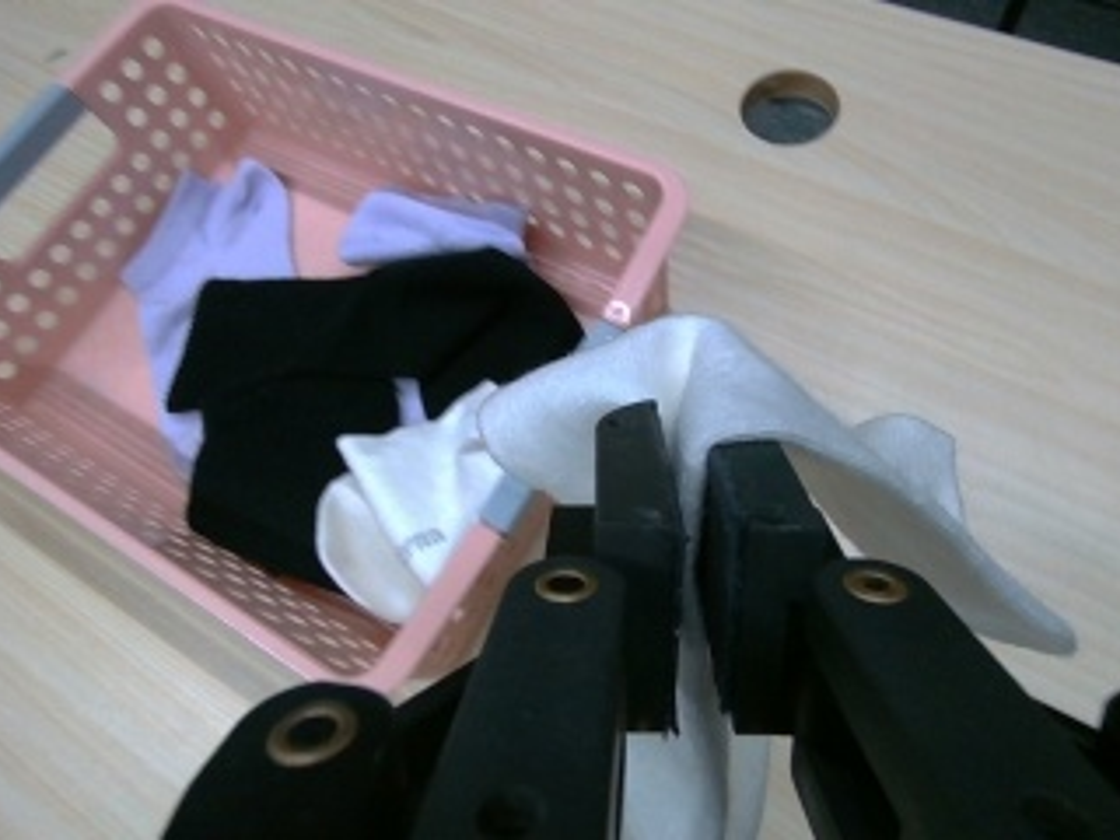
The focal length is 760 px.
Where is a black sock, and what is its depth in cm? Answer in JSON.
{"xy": [344, 376], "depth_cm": 32.8}
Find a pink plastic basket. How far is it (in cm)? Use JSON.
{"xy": [607, 173], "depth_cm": 29.0}
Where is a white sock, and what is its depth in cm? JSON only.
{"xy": [397, 516], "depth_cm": 27.2}
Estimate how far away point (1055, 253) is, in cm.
33.4
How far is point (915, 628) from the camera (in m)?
0.066
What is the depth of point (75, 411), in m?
0.371
